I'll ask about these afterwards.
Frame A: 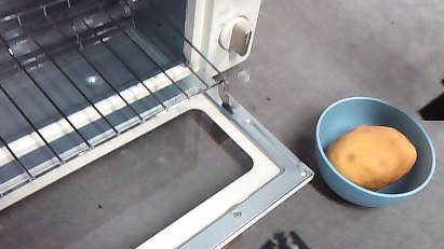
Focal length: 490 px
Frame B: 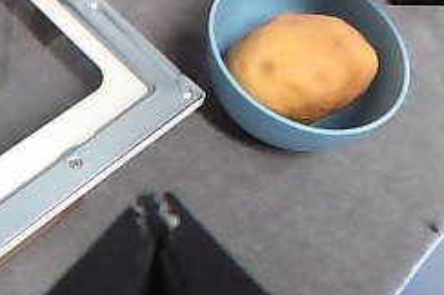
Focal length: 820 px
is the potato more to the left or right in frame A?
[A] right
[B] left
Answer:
A
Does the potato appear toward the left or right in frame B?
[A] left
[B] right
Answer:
B
